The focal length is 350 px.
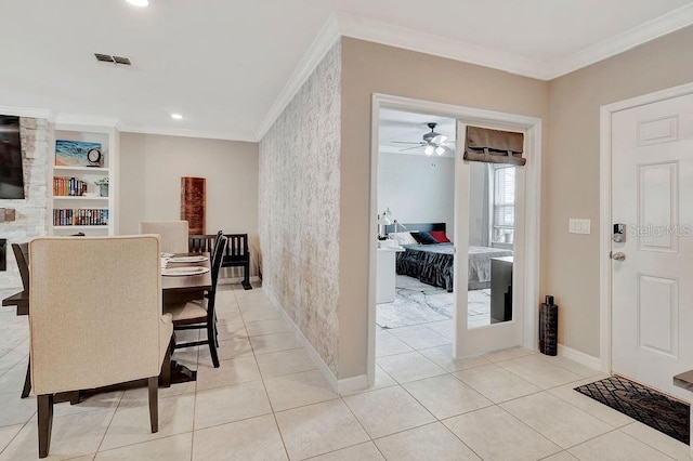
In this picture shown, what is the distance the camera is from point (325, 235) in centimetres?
264

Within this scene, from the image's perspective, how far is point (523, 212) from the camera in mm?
3164

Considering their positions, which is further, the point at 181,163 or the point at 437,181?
the point at 437,181

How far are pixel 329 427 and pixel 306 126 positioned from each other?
238cm

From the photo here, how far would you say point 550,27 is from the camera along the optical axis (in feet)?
8.02

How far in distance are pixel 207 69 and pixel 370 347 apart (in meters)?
2.85

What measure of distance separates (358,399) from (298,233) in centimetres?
165

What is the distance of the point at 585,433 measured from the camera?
1961 mm

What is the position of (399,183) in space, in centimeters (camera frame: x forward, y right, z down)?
(772, 116, -104)

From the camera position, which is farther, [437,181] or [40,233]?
[437,181]

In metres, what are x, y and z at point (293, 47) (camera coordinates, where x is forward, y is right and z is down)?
(2.79, -0.42, -1.47)

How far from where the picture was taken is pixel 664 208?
7.77 feet

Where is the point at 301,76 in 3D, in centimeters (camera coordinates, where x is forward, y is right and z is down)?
(321, -41, -142)

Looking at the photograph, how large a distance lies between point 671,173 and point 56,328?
12.2ft

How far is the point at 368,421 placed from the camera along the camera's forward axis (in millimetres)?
2064

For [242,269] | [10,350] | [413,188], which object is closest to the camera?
[10,350]

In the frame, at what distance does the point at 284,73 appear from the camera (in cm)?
331

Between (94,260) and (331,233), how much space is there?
138 cm

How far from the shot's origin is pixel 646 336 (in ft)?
8.09

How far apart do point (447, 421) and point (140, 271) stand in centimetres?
192

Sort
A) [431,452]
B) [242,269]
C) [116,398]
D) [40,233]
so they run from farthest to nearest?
1. [242,269]
2. [40,233]
3. [116,398]
4. [431,452]

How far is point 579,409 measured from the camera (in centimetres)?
220

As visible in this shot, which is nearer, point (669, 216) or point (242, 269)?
point (669, 216)
